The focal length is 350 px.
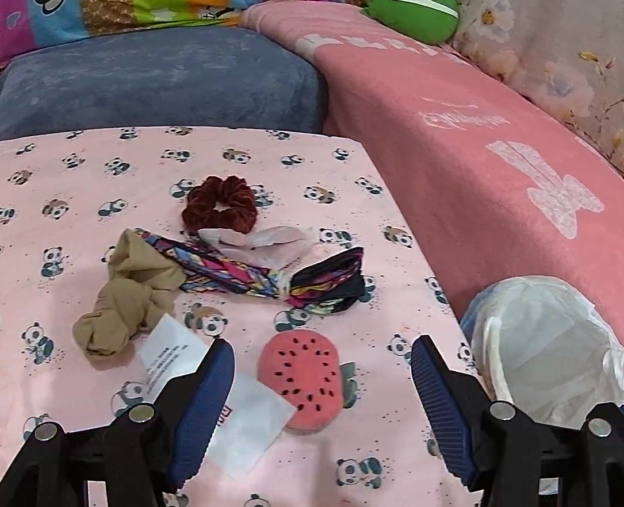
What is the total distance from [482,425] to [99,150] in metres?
0.473

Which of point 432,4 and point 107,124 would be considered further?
point 432,4

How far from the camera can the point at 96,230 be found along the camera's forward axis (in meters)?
0.303

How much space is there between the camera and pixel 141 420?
2.80 inches

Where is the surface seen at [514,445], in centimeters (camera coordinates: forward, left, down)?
(6.1, -4.5, 4.4)

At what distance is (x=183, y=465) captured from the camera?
6.9cm

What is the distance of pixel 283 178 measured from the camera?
41.5cm

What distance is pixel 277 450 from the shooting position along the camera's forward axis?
219 mm

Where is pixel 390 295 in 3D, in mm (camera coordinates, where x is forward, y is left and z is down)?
(335, -75, 41)

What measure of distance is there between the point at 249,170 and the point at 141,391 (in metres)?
0.278

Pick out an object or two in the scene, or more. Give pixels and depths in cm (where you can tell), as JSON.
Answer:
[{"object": "dark red scrunchie", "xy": [218, 210], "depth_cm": 32.0}, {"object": "beige stocking", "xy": [129, 302], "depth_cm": 23.0}, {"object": "pink-covered sofa", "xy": [521, 175], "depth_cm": 48.8}, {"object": "patterned headband", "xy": [261, 273], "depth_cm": 29.0}, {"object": "green cushion", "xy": [412, 3], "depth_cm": 96.2}, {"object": "pink panda tablecloth", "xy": [2, 279]}]

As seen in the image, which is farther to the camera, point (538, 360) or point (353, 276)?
point (538, 360)

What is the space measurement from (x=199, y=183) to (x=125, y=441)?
1.131ft

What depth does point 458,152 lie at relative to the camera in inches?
19.81

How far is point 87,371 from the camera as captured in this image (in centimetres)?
21.9

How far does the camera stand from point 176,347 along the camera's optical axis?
224mm

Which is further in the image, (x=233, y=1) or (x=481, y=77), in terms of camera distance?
(x=481, y=77)

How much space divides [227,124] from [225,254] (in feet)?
1.601
